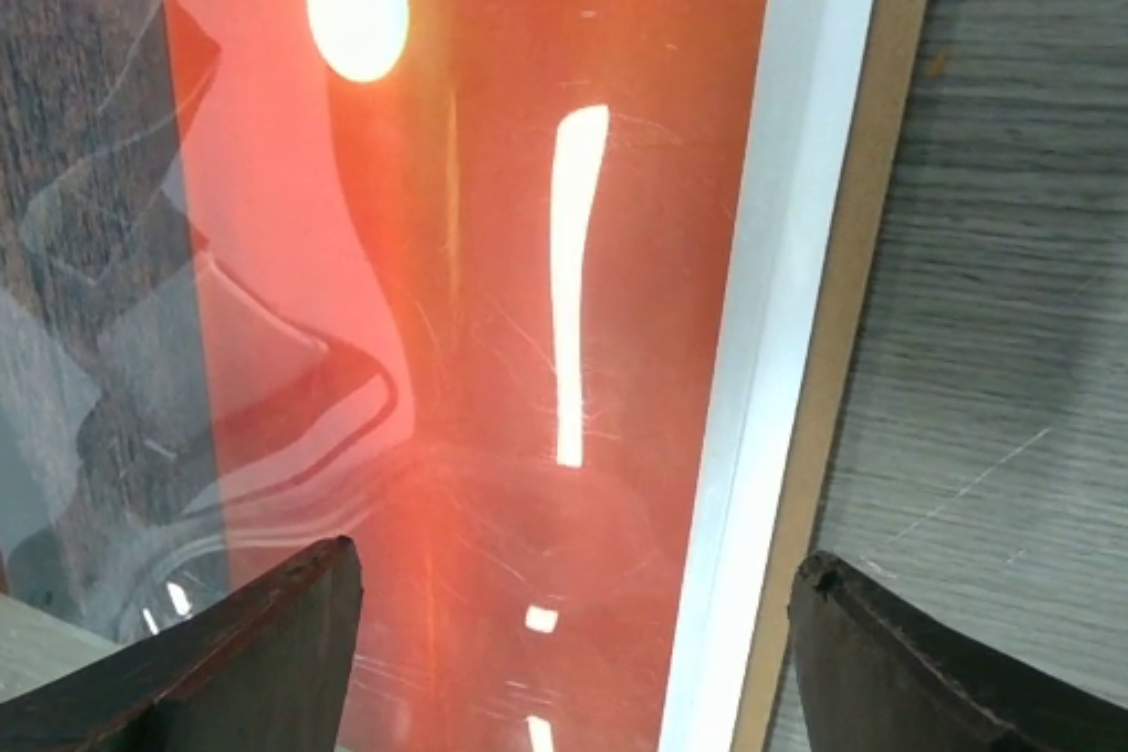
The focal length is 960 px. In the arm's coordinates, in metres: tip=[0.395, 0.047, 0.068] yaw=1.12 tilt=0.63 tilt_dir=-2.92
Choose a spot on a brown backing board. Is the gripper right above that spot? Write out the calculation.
Brown backing board: pixel (826, 354)
Where the gripper would land: (680, 454)
Gap right in the image ≈ 0.026 m
Gap up in the image ≈ 0.024 m
Image right, in the arm's axes = (cos(yaw), sin(yaw)) = (cos(1.12), sin(1.12)) = (0.436, 0.900)
Image up, in the arm's axes = (-sin(yaw), cos(yaw)) = (-0.900, 0.436)
Move = gap right · image right + gap up · image up = 0.026 · (0.436, 0.900) + 0.024 · (-0.900, 0.436) = (-0.010, 0.034) m
New position = tip + move = (0.395, 0.047) + (-0.010, 0.034) = (0.385, 0.081) m
Length of the move = √((-0.010)² + 0.034²) = 0.035 m
Lined up (within 0.02 m)? 0.035 ≥ 0.02, so no
